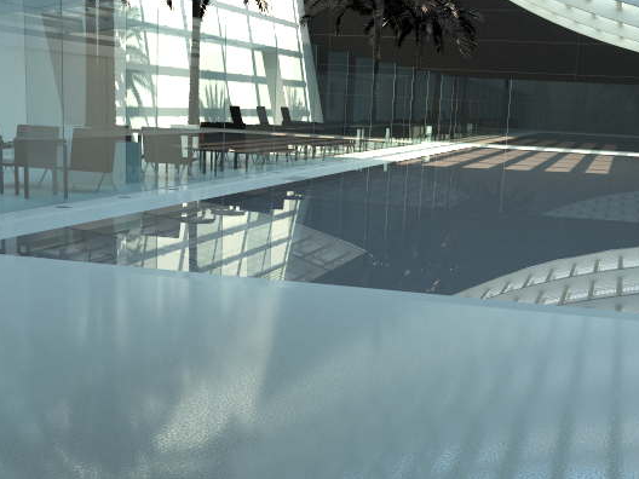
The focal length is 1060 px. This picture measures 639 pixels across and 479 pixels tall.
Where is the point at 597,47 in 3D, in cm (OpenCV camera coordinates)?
(1136, -775, 4413)

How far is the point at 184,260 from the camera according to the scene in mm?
9817

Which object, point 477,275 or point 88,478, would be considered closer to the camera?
point 88,478

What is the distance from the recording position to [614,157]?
126 ft

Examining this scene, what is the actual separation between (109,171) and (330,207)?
3.16m

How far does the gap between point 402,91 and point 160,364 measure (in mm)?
28737

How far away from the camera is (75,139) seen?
14.0 metres

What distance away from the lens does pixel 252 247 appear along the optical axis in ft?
35.8

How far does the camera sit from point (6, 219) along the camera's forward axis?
469 inches

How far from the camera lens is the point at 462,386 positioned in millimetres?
5588

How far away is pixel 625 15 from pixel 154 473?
99.0 ft

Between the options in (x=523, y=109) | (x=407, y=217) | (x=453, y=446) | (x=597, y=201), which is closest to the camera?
(x=453, y=446)

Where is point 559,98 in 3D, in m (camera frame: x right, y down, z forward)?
(9.73, -5.63, 43.48)

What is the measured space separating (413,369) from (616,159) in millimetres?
33269

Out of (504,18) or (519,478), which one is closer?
(519,478)

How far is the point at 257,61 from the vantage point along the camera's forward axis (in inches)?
811

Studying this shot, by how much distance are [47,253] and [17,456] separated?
587cm

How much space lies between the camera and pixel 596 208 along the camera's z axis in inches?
681

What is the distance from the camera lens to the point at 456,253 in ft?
36.6

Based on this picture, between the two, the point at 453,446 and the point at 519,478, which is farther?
the point at 453,446

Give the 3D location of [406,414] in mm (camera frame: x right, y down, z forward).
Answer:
(417, 842, 5022)

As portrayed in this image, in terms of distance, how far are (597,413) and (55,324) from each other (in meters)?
3.41

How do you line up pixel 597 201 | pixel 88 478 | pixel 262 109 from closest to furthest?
pixel 88 478, pixel 597 201, pixel 262 109
